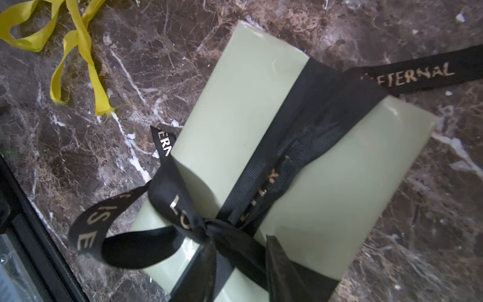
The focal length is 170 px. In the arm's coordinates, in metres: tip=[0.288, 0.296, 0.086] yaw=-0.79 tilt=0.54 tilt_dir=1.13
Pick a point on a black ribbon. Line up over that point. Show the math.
Black ribbon: at (308, 110)
Spot straight below the gripper: (241, 246)
Error right in the picture: about 0.036 m
Error up in the picture: about 0.072 m
Picture right, in the arm's axes = (cos(yaw), sin(yaw)) = (cos(-0.79), sin(-0.79)) = (0.704, -0.710)
Picture up, in the arm's axes = (-sin(yaw), cos(yaw)) = (0.710, 0.704)
Move = error right * picture right + error up * picture up = 0.036 * (0.704, -0.710) + 0.072 * (0.710, 0.704) = (0.076, 0.025) m
Target = tip + move = (0.288, 0.296) + (0.076, 0.025) = (0.364, 0.321) m
Length of the move = sqrt(0.076^2 + 0.025^2) = 0.080 m
Lined up before the move (within 0.02 m)? 0.080 >= 0.02, so no
